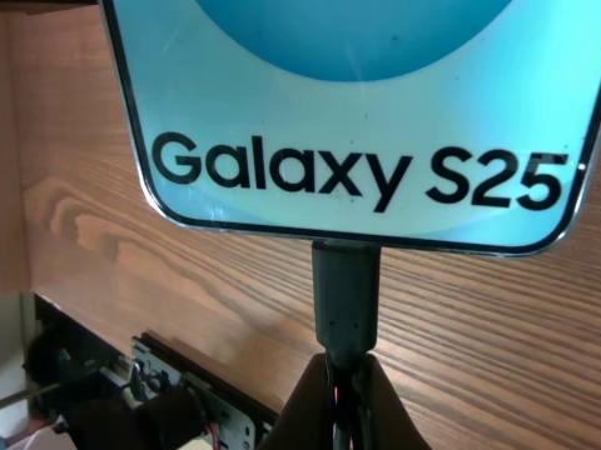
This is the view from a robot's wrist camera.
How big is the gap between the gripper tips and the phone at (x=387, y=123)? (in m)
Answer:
That's about 0.061m.
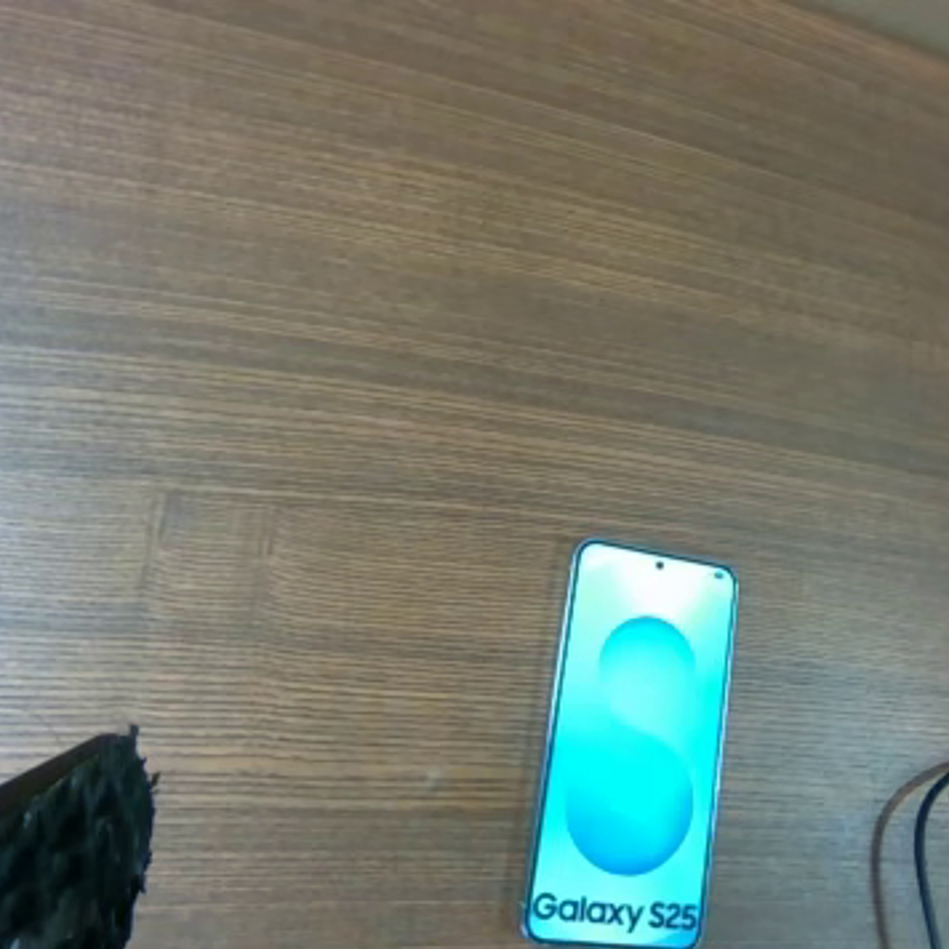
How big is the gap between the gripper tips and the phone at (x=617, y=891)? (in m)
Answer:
That's about 0.248m.
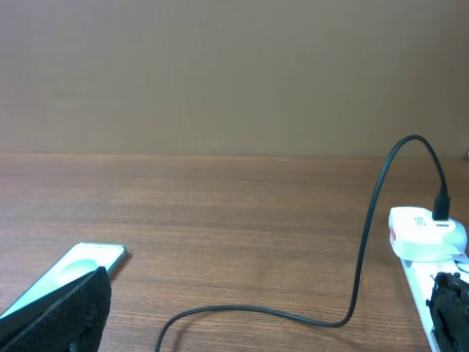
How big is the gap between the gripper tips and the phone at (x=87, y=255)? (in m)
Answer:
That's about 0.357m.
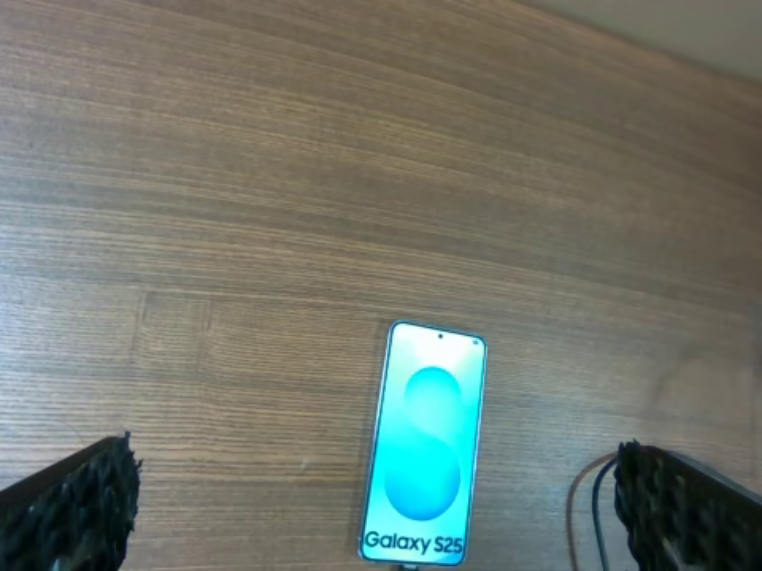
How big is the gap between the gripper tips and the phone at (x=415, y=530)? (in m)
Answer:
That's about 0.248m.
